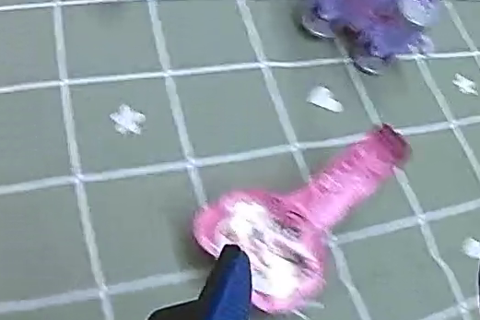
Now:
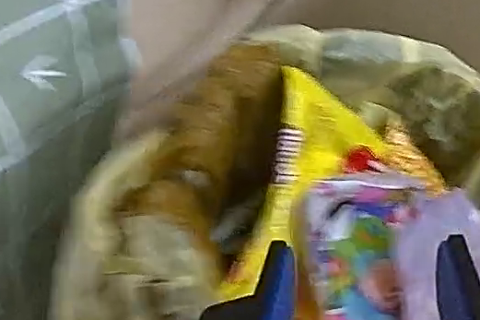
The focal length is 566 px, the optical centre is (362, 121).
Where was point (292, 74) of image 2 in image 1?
out of view
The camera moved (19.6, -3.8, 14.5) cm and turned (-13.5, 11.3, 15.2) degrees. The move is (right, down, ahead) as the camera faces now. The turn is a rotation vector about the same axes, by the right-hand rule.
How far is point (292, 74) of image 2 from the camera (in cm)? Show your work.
In image 1: out of view, so can't triangulate
Depth ≈ 21.5 cm
